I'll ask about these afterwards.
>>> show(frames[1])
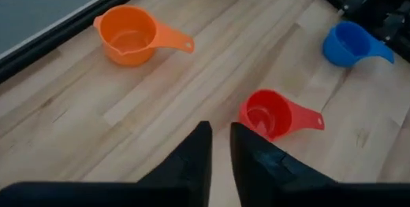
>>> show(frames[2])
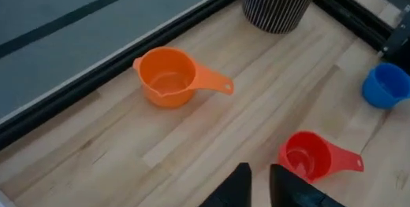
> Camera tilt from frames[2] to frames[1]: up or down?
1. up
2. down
2
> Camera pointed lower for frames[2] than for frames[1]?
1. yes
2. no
2
